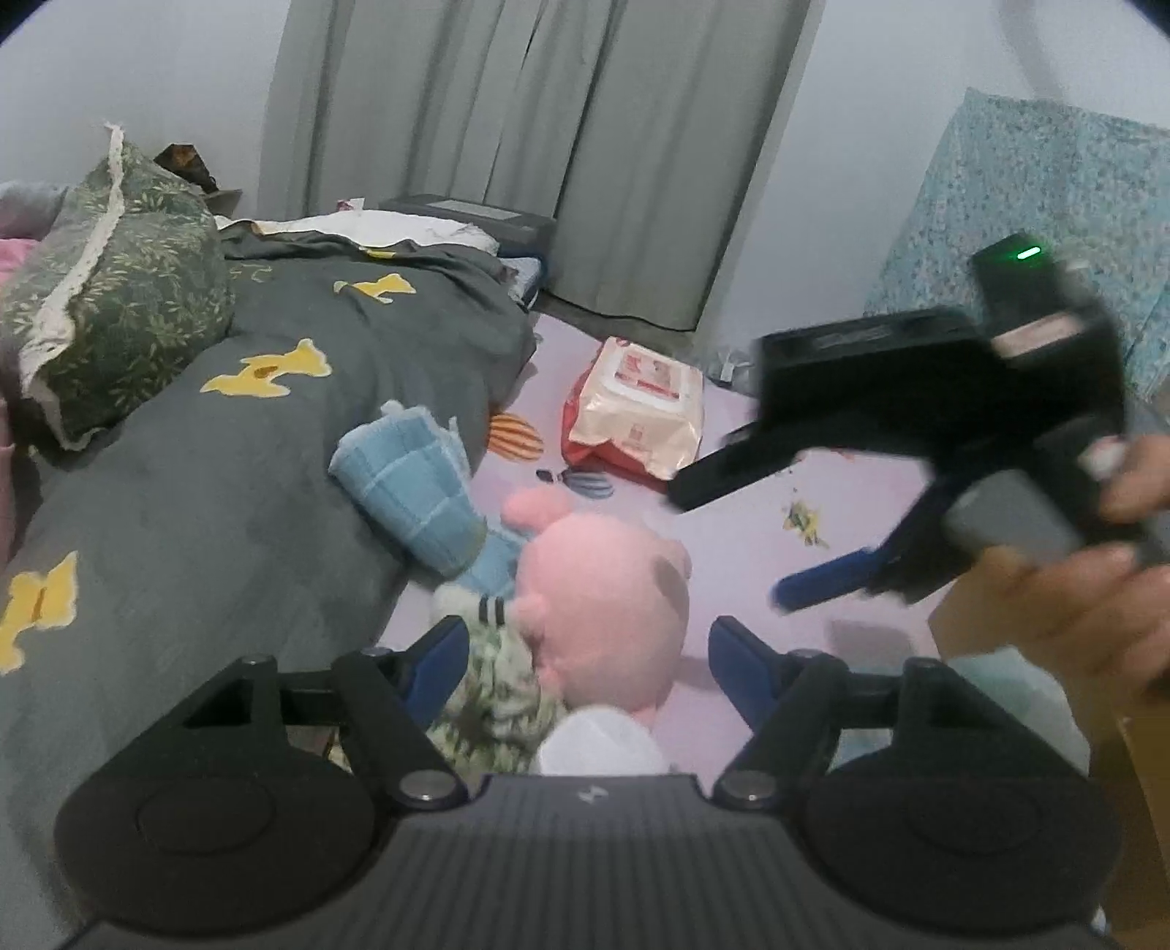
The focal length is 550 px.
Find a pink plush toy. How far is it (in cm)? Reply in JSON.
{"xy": [599, 608], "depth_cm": 22.1}
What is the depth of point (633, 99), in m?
1.794
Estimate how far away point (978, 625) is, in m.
0.328
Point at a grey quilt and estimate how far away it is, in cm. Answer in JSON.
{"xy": [213, 536], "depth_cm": 19.5}
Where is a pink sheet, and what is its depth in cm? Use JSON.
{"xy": [737, 539], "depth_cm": 42.2}
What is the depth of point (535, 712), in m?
0.208
